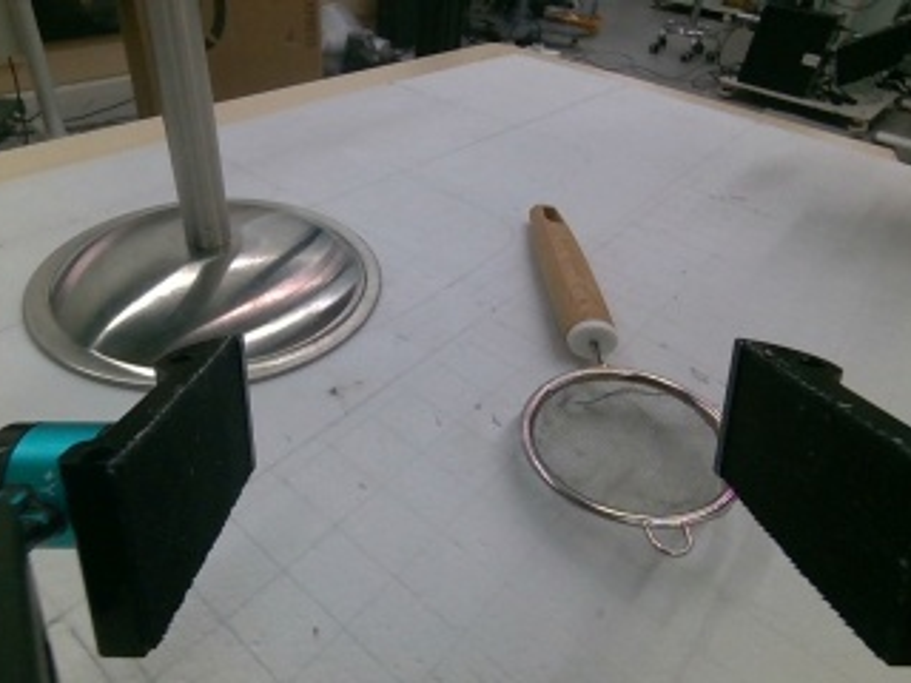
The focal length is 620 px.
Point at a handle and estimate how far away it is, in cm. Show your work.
Pixel: (576, 300)
Edges: (549, 292), (591, 275)
Span in the image = √((591 − 549)² + (292 − 275)²) = 45 px
True span ≈ 1.9 cm
Distance = focal length × true span / span in the image = 620 × 1.9 / 45 = 26.2 cm
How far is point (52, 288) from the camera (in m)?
0.250
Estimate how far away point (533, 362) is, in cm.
24.9
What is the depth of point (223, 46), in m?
1.714
